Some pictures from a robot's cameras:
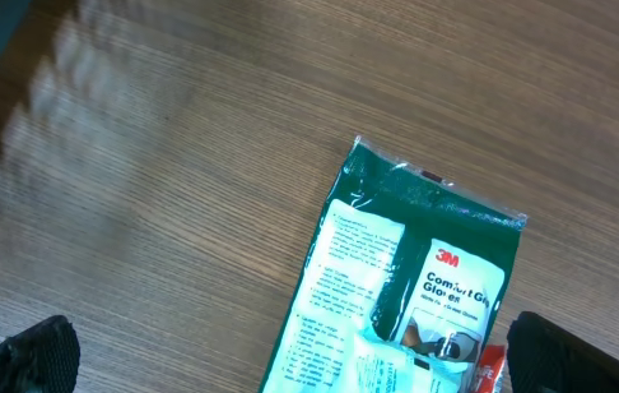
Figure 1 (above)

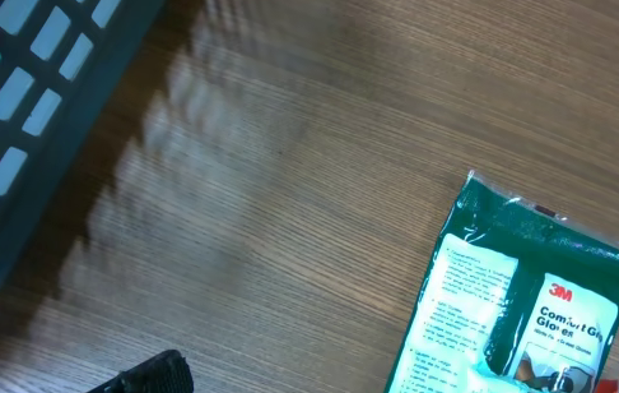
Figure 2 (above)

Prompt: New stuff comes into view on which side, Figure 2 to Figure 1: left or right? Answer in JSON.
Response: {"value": "right"}

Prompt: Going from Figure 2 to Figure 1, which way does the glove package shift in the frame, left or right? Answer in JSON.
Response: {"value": "left"}

